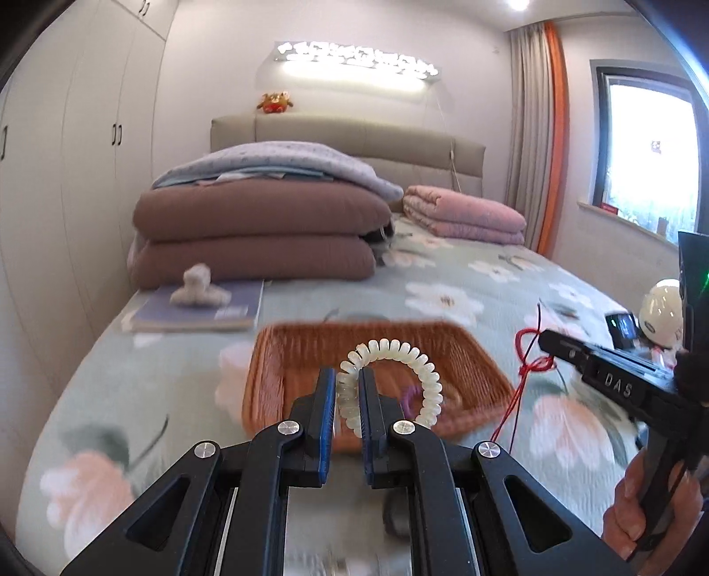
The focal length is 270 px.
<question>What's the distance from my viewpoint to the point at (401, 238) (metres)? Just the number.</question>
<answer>1.133</answer>
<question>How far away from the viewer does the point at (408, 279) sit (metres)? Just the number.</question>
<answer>0.711</answer>
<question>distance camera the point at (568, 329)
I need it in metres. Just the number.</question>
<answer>0.529</answer>
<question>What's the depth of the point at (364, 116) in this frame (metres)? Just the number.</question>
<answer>1.549</answer>
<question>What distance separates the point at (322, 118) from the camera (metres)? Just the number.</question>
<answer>1.397</answer>
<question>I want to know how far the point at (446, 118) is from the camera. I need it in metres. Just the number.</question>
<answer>1.627</answer>
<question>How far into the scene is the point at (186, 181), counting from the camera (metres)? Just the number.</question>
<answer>0.550</answer>
